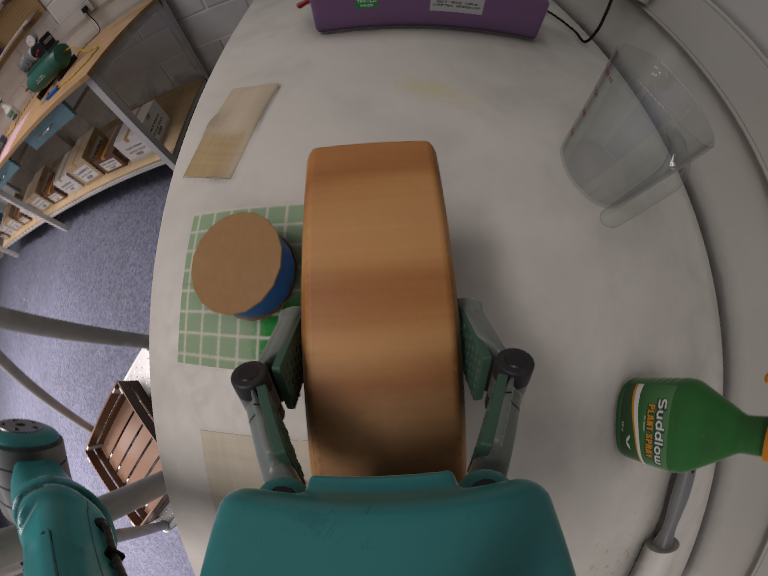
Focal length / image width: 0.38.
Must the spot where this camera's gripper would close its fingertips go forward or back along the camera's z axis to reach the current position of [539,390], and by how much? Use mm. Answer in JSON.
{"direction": "forward", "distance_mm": 78}

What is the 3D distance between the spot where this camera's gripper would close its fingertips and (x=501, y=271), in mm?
147

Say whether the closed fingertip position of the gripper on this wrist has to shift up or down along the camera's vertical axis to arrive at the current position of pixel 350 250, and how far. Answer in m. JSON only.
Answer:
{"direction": "up", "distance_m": 0.037}

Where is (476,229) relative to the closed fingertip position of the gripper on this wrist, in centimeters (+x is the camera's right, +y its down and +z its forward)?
(8.2, -7.3, 10.9)

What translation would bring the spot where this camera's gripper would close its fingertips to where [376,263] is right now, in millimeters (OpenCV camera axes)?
(-2, -32, -16)

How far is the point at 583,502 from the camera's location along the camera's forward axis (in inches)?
7.24

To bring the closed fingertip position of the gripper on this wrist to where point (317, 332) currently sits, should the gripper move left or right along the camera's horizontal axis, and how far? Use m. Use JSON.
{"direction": "left", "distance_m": 0.025}

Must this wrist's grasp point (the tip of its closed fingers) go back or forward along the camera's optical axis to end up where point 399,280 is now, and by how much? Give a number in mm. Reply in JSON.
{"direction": "back", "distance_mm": 18}

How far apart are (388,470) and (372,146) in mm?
145

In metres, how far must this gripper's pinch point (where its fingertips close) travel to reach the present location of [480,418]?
0.136

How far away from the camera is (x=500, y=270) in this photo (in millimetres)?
235

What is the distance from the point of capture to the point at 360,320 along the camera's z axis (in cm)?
11.4

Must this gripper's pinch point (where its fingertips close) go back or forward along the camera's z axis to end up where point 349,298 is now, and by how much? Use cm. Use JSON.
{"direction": "back", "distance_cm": 1.9}

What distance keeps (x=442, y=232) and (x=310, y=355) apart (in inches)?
2.94

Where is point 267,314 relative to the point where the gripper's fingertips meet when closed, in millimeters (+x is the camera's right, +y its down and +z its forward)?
(-95, 0, 93)

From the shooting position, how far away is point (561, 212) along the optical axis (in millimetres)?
247

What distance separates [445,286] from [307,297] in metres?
0.056

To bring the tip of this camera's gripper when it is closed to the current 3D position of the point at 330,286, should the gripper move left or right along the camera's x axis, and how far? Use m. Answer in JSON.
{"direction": "left", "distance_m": 0.020}

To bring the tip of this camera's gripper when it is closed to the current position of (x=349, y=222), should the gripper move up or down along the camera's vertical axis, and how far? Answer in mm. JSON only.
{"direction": "up", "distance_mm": 50}

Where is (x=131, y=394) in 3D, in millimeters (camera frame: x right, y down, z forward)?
(-938, 396, 750)
